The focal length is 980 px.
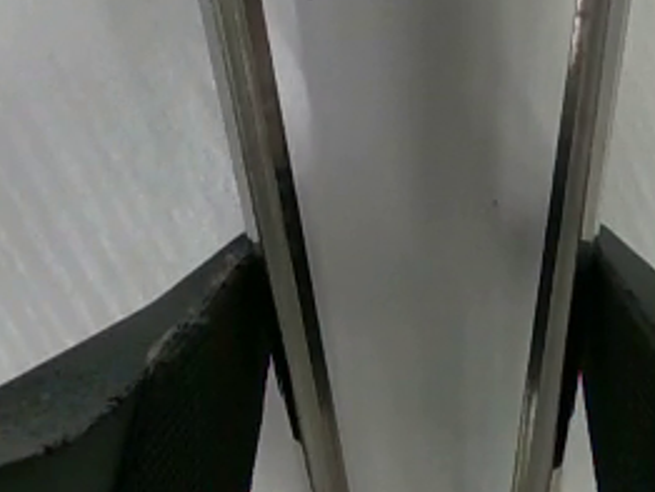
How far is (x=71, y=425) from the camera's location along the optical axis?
0.266ft

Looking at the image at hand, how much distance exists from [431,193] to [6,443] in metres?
0.088

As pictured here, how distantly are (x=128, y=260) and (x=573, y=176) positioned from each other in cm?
7.2

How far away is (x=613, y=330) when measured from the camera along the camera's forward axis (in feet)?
0.373

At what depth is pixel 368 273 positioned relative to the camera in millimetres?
157

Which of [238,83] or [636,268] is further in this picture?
[238,83]

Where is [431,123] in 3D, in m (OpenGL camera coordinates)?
(0.016, 0.019, -0.148)

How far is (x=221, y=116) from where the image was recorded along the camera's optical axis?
154 mm

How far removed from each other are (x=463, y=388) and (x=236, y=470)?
0.049 meters

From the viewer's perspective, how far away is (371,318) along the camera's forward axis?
15.9 cm

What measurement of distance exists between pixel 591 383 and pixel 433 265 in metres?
0.035

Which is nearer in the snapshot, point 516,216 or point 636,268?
point 636,268

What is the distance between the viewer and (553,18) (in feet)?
0.460

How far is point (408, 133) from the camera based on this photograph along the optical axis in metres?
0.149

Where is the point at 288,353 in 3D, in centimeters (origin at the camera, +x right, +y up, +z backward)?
(-0.6, -1.7, -16.4)

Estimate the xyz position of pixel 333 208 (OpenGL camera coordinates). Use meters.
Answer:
(0.001, 0.006, -0.155)

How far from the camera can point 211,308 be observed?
0.112m

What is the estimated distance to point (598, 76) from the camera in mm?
141

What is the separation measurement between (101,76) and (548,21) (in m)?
0.070

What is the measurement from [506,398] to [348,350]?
26mm
